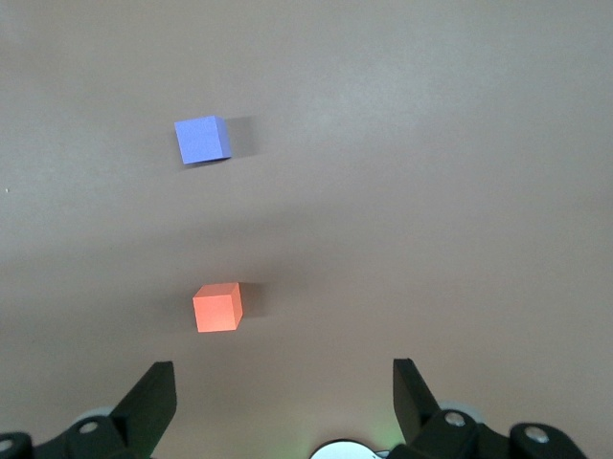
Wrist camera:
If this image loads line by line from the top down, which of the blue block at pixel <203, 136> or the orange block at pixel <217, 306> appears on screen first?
the blue block
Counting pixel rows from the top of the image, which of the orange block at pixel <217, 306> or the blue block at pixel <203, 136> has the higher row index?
the orange block
